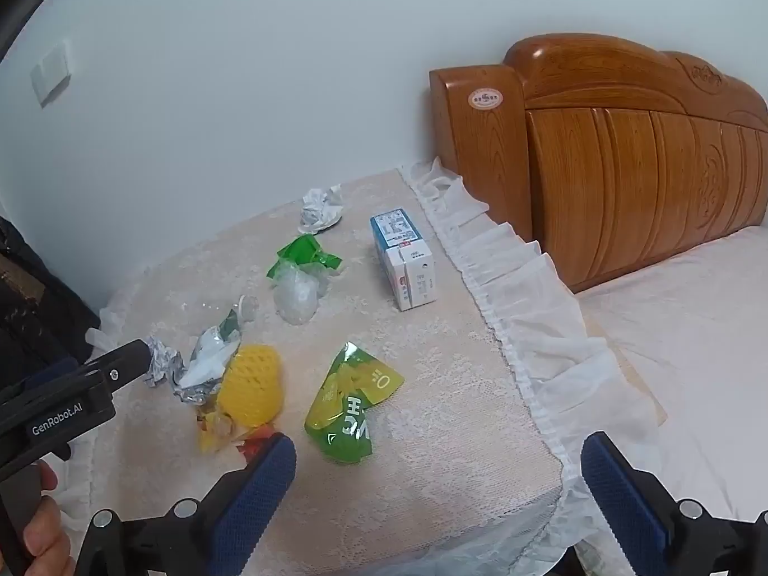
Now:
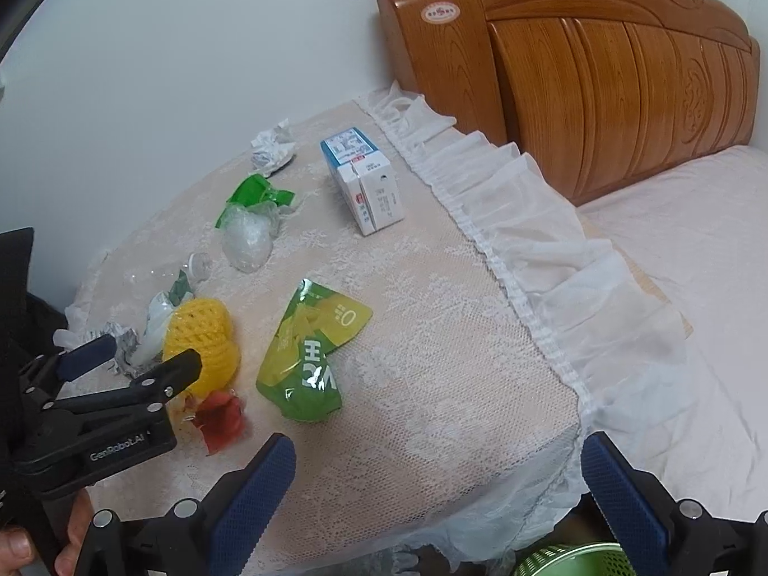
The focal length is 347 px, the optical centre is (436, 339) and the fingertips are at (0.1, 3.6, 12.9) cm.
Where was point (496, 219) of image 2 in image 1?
[514, 311]
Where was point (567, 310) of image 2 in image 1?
[563, 396]
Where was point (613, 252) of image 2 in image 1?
[607, 350]
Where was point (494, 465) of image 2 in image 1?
[491, 513]
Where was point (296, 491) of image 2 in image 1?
[324, 516]
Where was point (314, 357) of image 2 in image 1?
[354, 411]
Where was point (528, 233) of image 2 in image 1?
[539, 327]
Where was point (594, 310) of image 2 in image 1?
[585, 397]
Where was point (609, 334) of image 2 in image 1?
[595, 418]
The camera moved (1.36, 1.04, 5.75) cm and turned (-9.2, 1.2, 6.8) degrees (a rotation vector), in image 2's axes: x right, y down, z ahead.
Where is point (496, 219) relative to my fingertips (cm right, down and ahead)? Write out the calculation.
Same point in image 1: (514, 311)
Lens distortion: too large to triangulate
Depth: about 27.5 cm
Right of the camera: about 5.0 cm
Down from the camera: about -10.1 cm
Offset = (right, down, depth) - fingertips = (5.0, -10.1, 27.5) - (0.1, 3.6, 12.9) = (4.9, -13.7, 14.6) cm
Would closing now pinch that exact spot? no
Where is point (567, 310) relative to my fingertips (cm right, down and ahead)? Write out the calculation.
Same point in image 1: (563, 396)
Lens distortion: too large to triangulate
Depth: about 22.2 cm
Right of the camera: about 8.9 cm
Down from the camera: about -2.0 cm
Offset = (right, down, depth) - fingertips = (8.9, -2.0, 22.2) - (0.1, 3.6, 12.9) = (8.8, -5.6, 9.3) cm
Would closing now pinch that exact spot? no
